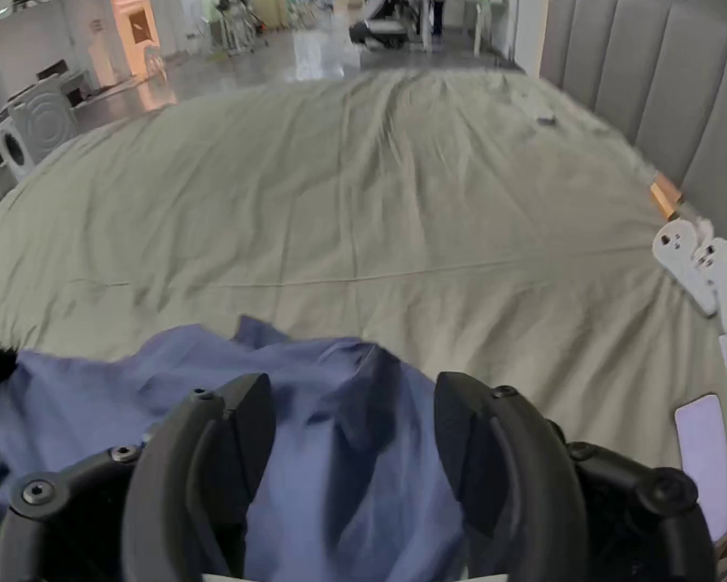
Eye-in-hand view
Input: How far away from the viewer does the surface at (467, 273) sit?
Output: It's 29.0 cm away.
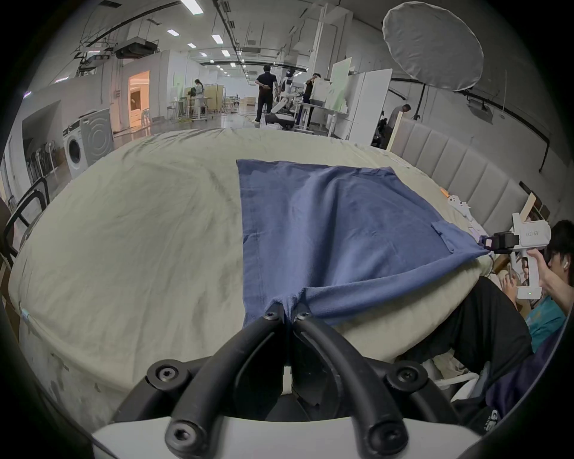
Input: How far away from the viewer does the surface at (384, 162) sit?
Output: It's 79.1 cm away.
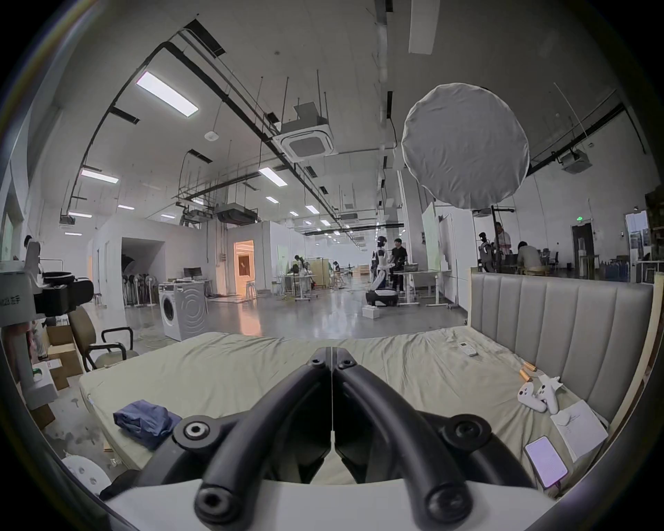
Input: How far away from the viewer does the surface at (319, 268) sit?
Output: It's 773.6 cm away.
